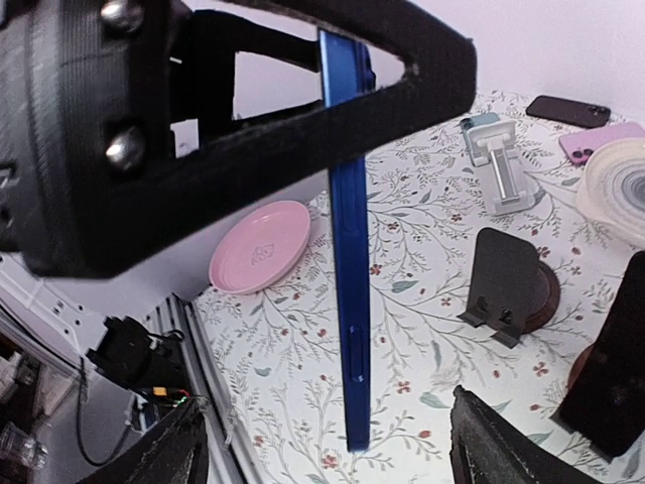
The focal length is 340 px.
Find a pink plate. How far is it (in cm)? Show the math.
Position in the image: (260, 249)
Edge pixels: (220, 289), (304, 206)
Span in pixels = sqrt((304 - 220)^2 + (289 - 206)^2) = 118 px
Real span: about 19.4 cm
Depth = focal length * real span / span in pixels = 340 * 19.4 / 118 = 55.9 cm
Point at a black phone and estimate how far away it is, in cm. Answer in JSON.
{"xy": [576, 113], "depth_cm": 42.4}
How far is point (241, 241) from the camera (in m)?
0.613
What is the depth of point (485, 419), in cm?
7.6
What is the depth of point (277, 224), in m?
0.597
